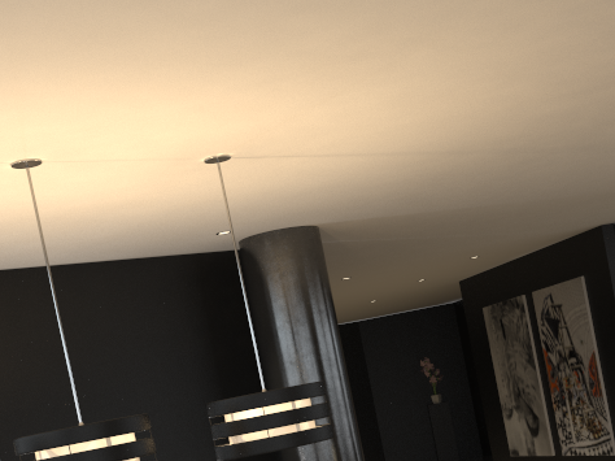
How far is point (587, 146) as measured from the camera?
676 cm

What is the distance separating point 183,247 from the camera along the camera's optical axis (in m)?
7.64

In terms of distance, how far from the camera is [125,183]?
5.44 m

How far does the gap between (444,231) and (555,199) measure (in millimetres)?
1045

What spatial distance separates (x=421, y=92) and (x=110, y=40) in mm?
1642

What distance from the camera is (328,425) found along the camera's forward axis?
5021mm

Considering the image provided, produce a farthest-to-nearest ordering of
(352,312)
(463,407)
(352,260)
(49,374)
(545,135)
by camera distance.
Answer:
(463,407), (352,312), (352,260), (49,374), (545,135)

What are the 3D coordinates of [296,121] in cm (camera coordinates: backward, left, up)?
(-489, 4, 44)

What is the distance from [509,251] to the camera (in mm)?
12149

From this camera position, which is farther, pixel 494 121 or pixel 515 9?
pixel 494 121

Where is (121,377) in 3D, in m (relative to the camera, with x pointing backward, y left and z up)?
(-7.41, 1.20, -0.94)

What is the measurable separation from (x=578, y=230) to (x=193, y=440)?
17.4 ft

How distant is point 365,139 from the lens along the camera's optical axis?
215 inches

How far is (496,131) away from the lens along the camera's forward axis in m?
5.86

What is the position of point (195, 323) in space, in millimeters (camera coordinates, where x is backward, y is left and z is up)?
(-7836, 760, -631)

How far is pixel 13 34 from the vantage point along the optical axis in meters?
3.33

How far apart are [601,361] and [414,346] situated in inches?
298

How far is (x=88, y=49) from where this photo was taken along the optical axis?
3.57 m

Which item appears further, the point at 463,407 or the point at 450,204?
the point at 463,407

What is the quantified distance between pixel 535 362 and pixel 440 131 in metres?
7.80

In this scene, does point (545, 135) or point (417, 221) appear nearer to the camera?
point (545, 135)

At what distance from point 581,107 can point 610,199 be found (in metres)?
3.95

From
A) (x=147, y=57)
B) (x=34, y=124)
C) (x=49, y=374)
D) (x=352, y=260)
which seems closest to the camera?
(x=147, y=57)
